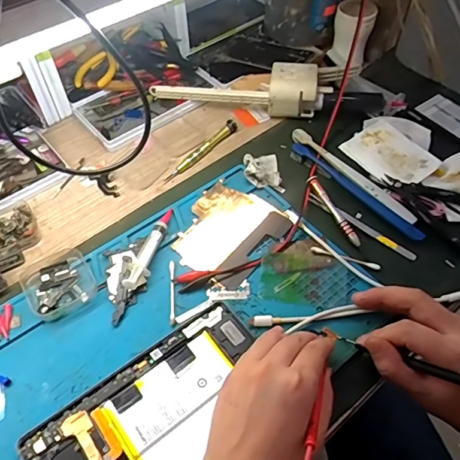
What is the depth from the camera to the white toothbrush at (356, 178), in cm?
52.7
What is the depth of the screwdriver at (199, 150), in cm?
56.1
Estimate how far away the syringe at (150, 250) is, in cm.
46.5
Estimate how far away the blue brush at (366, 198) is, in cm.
51.6
